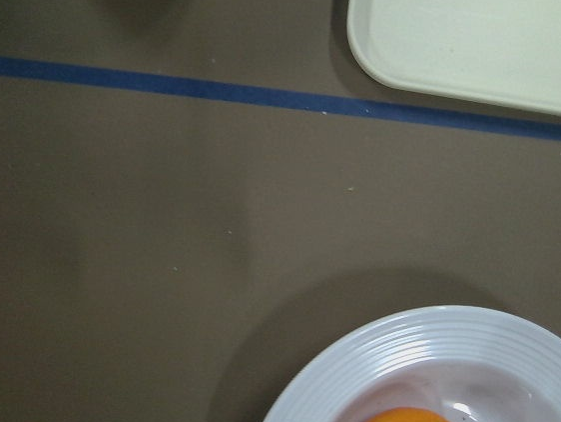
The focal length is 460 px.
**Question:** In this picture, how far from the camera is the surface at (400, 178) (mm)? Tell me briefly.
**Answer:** About 271 millimetres from the camera.

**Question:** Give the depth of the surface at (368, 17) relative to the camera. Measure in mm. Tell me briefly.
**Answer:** Roughly 264 millimetres.

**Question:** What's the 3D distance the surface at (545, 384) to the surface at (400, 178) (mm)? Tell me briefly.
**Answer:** Close to 134 millimetres.

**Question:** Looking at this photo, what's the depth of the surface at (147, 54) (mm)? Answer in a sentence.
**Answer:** It's about 259 millimetres away.

